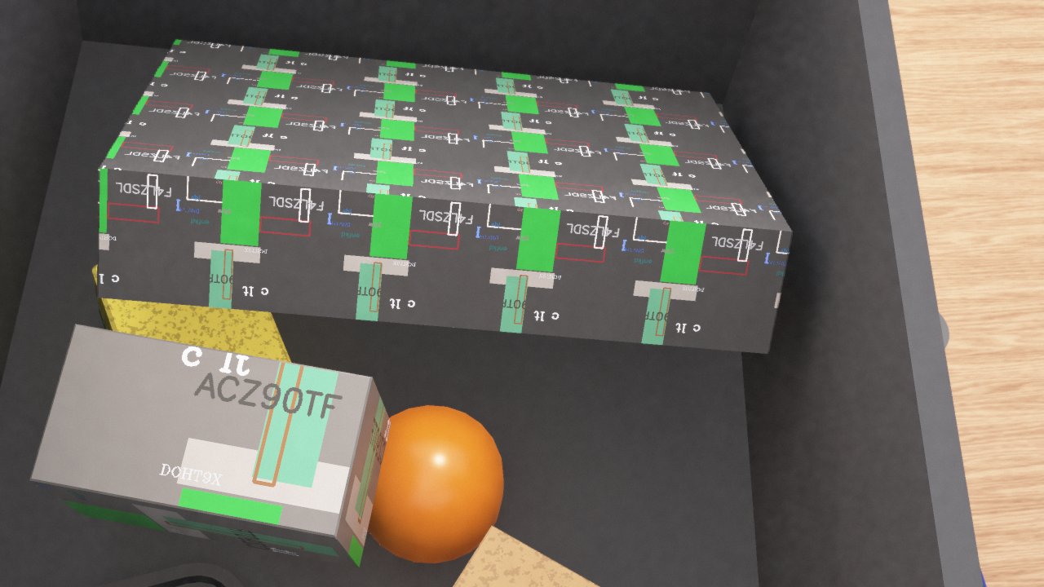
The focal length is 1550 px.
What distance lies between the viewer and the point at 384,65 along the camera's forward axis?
831mm

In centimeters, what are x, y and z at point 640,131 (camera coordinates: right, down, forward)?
(5.9, -8.1, 77.4)

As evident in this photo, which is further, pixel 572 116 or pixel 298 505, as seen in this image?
pixel 572 116

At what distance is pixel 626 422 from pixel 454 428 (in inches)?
4.95

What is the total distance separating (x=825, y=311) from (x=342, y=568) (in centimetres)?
25.3

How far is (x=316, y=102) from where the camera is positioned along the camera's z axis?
2.478 ft

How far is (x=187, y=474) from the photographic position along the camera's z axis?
0.612 m

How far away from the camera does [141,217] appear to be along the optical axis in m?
0.645

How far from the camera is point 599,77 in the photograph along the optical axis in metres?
0.904

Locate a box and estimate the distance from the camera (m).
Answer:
[439,200], 0.650 m

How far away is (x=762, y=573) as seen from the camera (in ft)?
2.446

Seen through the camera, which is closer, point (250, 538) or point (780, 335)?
point (250, 538)

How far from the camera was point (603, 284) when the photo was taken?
0.669 metres

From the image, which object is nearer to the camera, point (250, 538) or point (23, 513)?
point (250, 538)

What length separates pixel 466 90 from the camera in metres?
0.806

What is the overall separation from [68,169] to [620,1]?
12.29 inches

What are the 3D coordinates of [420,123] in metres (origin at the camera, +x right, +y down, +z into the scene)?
(-0.049, -0.081, 0.744)

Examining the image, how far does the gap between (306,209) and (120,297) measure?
0.292 ft
